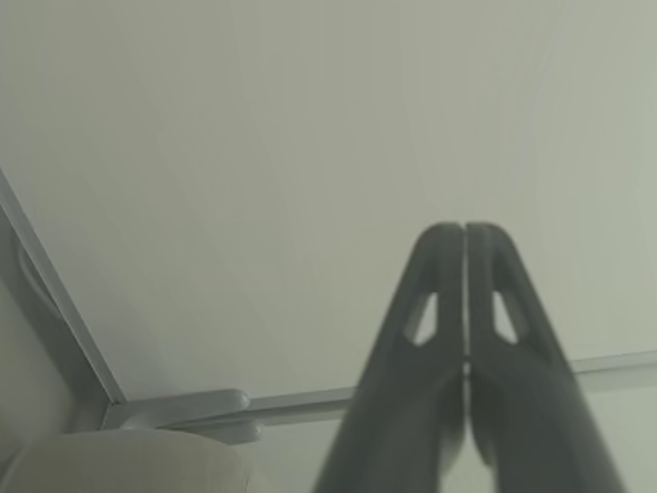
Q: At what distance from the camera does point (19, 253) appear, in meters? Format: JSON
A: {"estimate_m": 0.986}
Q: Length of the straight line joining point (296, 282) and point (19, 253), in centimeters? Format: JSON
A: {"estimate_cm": 33.7}
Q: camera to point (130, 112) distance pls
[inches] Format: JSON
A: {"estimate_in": 30.5}
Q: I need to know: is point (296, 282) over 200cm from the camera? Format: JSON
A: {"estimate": false}
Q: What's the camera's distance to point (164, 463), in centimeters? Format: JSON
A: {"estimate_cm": 72.3}
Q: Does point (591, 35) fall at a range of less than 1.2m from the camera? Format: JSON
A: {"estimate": true}
